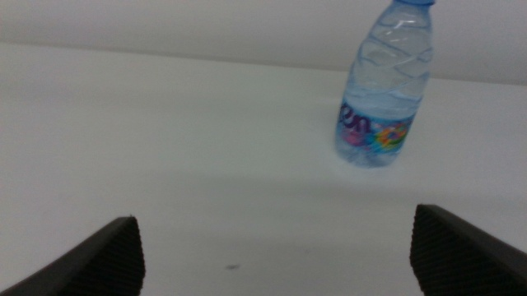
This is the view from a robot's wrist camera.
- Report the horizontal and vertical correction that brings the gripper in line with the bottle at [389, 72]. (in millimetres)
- 93 mm to the right, 27 mm up
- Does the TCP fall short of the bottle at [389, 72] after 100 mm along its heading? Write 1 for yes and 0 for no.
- 1
